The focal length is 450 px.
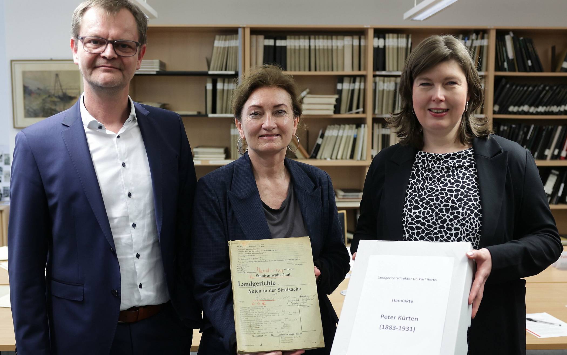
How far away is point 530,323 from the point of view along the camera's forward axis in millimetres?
1998

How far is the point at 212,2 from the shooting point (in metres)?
5.02

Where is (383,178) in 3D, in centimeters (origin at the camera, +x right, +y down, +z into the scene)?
(36, 0, 162)

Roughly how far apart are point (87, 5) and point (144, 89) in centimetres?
371

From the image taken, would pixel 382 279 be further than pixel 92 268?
No

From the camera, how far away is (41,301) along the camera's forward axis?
140 cm

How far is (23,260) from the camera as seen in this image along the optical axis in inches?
54.2

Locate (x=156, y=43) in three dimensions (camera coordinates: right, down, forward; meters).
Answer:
(-1.42, -1.50, 4.99)

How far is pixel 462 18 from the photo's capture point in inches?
202

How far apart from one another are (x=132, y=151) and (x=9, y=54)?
4.40 meters

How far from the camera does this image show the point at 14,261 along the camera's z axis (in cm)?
139

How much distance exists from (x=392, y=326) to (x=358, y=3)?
4668 millimetres

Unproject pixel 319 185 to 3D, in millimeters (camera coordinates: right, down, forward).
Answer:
(131, 29, 1625)

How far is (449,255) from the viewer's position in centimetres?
115

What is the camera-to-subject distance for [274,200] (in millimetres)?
1555

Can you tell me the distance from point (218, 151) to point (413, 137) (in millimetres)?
3366

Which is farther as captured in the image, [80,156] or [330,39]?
[330,39]

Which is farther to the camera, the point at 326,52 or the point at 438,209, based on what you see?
the point at 326,52

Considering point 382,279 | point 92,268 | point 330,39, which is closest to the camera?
point 382,279

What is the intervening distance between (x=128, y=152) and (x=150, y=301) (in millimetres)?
511

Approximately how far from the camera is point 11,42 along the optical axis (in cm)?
491

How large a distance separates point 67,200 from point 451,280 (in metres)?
1.14

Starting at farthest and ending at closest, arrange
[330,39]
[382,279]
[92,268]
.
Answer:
[330,39], [92,268], [382,279]
